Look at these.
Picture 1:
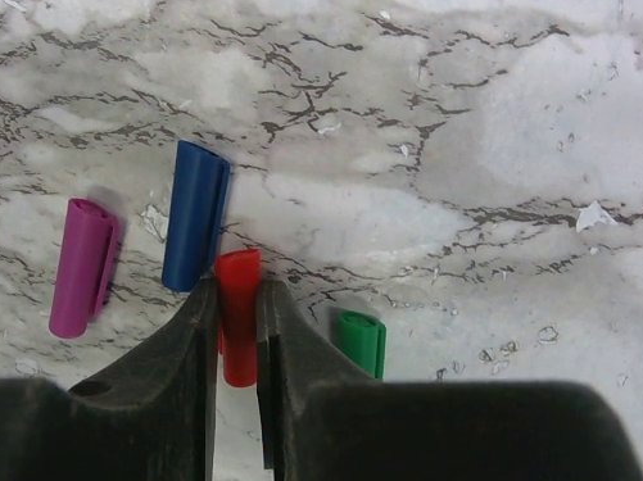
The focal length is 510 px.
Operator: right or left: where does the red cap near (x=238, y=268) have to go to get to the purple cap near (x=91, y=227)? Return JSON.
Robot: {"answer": "left"}
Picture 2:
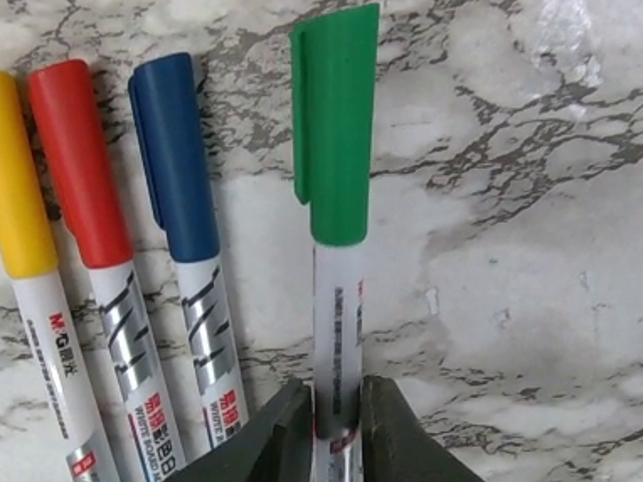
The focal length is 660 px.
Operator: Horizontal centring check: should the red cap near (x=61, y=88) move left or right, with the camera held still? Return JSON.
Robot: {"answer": "right"}
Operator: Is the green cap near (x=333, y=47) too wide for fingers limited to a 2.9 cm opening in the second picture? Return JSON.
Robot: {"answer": false}
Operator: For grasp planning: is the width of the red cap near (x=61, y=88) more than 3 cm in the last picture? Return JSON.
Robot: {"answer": false}
